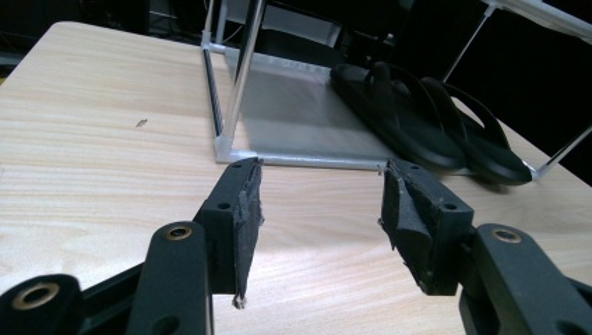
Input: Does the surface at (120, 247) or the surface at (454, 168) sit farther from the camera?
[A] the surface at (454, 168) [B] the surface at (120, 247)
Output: A
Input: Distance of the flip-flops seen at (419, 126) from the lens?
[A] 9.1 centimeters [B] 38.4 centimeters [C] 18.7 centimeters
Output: B
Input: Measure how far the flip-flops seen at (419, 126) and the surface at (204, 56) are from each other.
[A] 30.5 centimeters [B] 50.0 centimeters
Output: A
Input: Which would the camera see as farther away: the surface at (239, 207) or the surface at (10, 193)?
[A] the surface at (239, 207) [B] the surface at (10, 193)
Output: B
